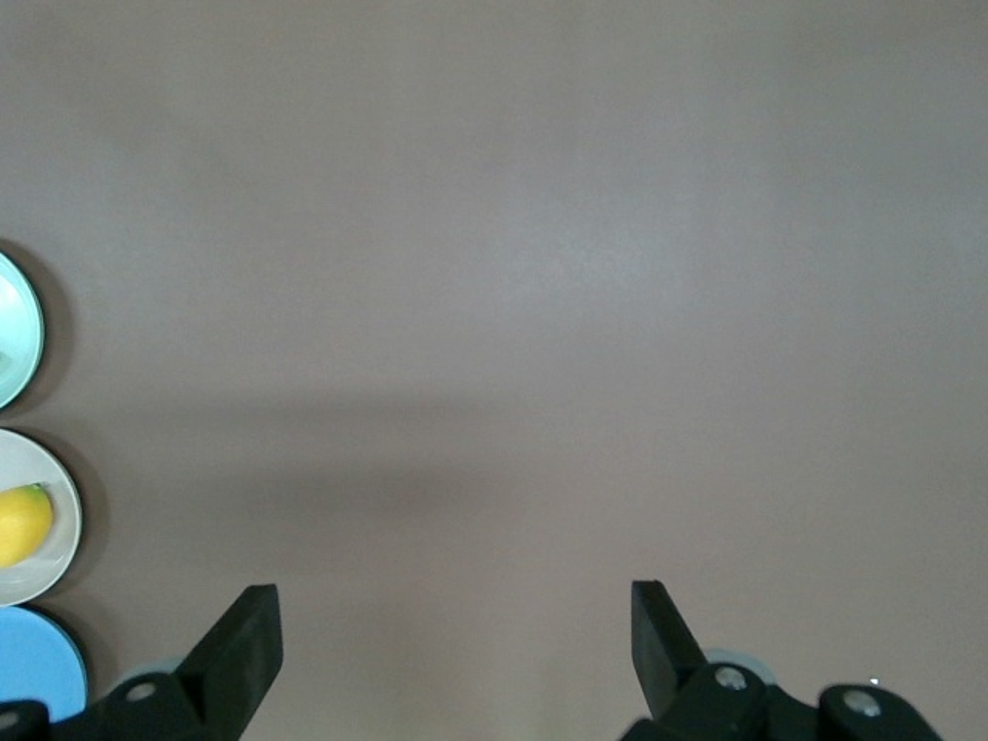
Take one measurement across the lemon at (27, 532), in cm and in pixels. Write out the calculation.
Actual size ≈ 7.3 cm
Edges: (27, 487), (27, 558)
Size in the image = 558 - 487 = 71 px
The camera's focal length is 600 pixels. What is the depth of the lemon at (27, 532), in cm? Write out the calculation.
Distance from the camera = focal length × actual size / size in the image = 600 × 7.3 / 71 = 61.7 cm
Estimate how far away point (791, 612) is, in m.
0.64
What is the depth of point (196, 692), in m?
0.11
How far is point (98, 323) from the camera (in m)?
0.61
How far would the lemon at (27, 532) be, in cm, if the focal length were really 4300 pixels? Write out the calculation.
Distance from the camera = focal length × actual size / size in the image = 4300 × 7.3 / 71 = 442.1 cm
